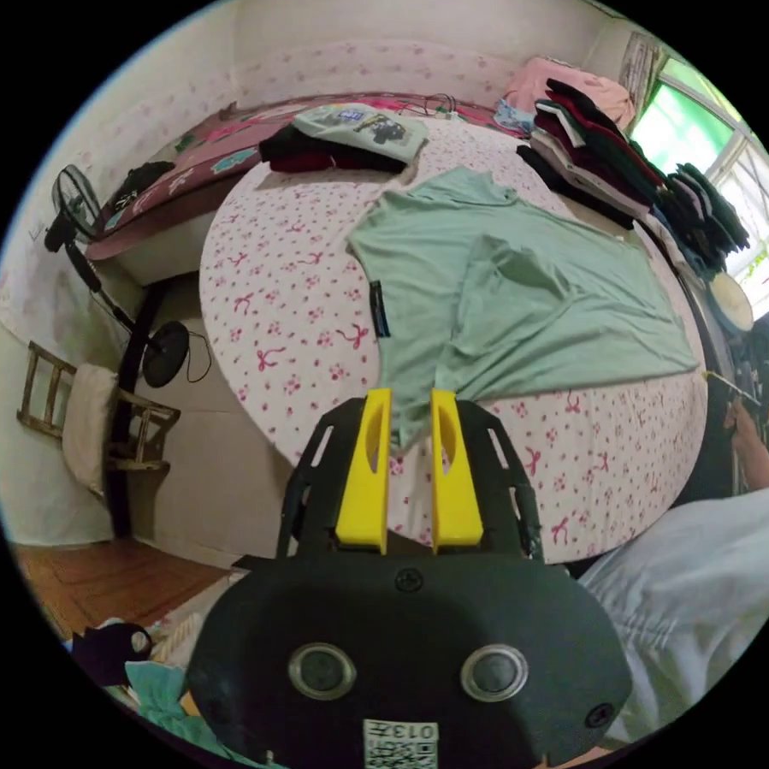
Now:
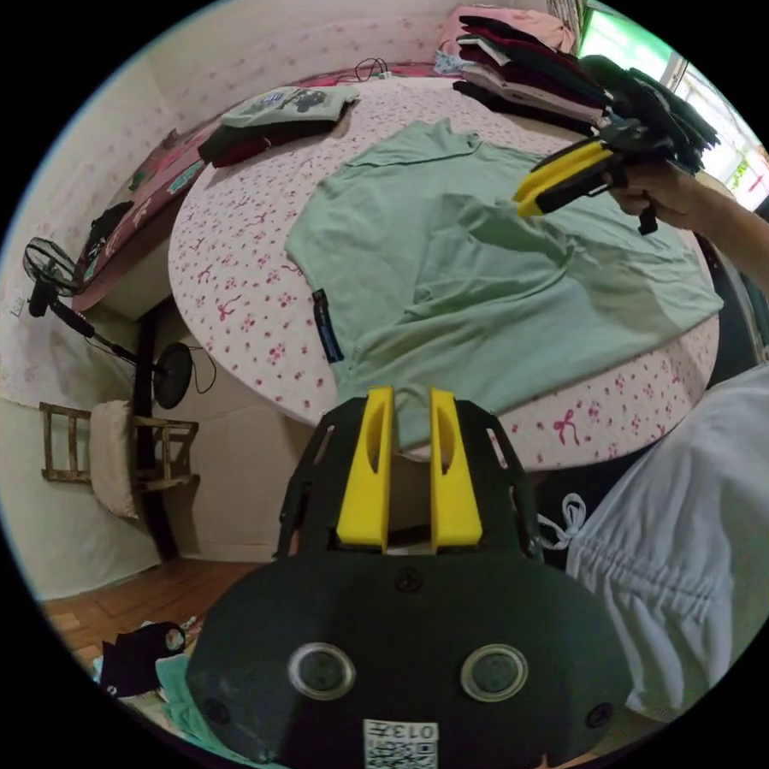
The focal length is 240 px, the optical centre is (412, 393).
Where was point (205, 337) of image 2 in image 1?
[238, 381]
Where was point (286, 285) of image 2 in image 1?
[338, 355]
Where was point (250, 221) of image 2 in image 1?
[301, 256]
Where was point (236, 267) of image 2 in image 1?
[282, 309]
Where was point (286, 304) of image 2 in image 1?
[337, 379]
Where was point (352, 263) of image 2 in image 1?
[411, 353]
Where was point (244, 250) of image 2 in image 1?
[292, 291]
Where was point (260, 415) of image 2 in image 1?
[246, 422]
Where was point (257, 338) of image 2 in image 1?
[300, 406]
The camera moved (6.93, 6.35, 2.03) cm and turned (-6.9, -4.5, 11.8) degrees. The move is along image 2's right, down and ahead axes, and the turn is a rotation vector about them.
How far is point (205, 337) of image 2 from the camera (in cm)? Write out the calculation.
Same point in image 1: (238, 381)
Lens distortion: too large to triangulate
Depth ≈ 21.8 cm
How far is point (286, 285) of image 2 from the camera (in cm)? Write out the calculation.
Same point in image 1: (338, 355)
Lens distortion: too large to triangulate
Depth ≈ 22.7 cm
